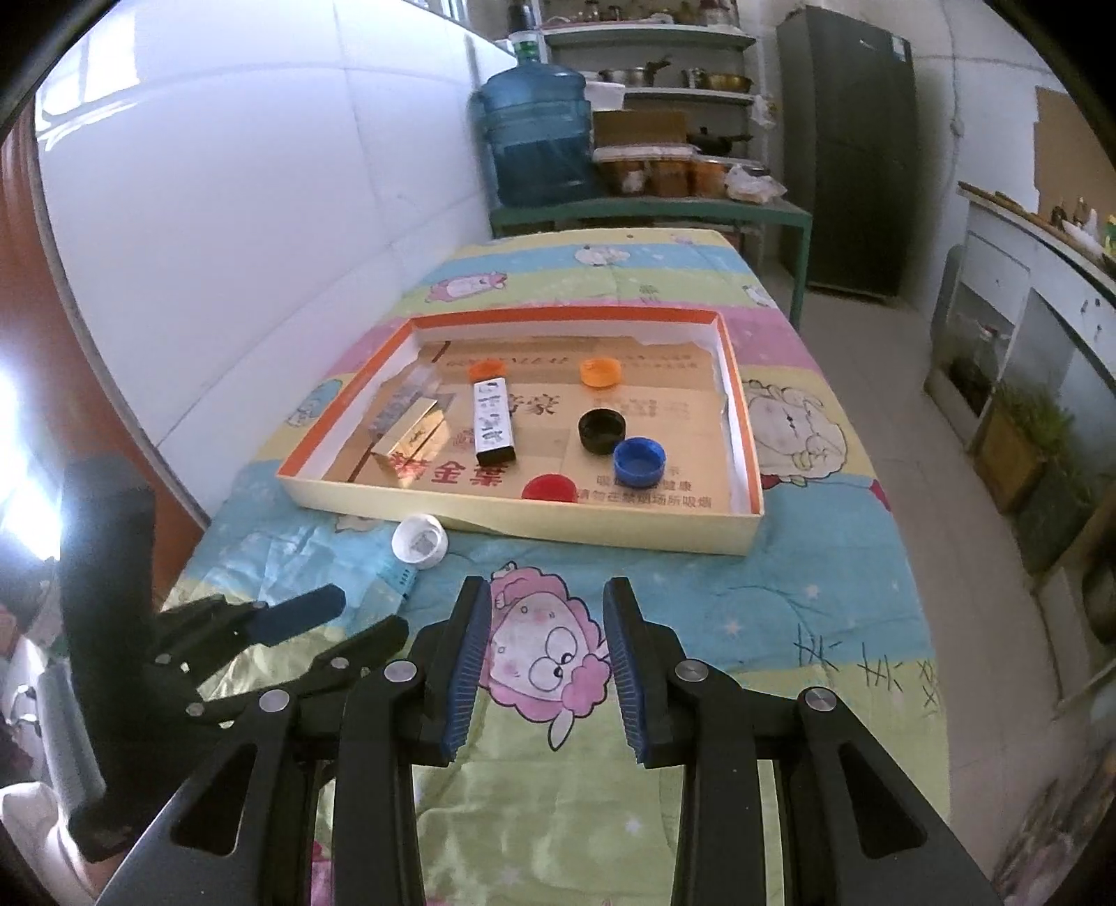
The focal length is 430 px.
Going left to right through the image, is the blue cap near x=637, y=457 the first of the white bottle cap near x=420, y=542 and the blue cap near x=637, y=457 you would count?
No
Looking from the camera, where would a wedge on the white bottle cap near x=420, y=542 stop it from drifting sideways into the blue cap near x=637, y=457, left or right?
Right
